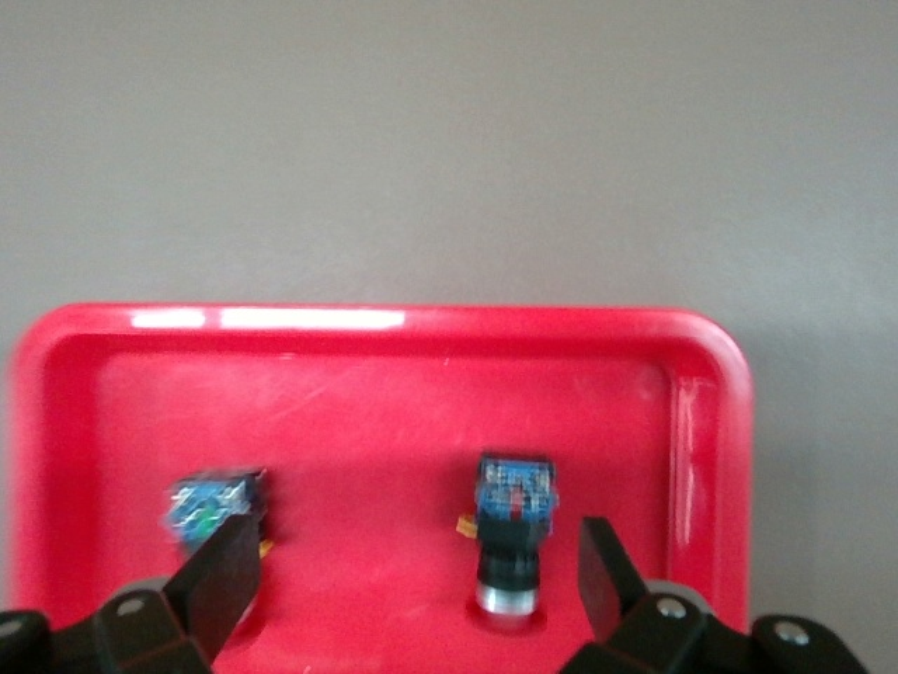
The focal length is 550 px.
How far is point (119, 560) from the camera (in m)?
0.277
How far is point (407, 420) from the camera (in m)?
0.271
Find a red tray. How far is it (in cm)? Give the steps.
Location: (369, 407)
Endpoints: (15, 487), (748, 494)
Size in pixels = sqrt((748 - 15)^2 + (494 - 487)^2) = 733 px
Physical size ≈ 33.2 cm
Distance = focal length * physical size / size in pixels = 550 * 33.2 / 733 = 24.9 cm
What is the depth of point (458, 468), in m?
0.272
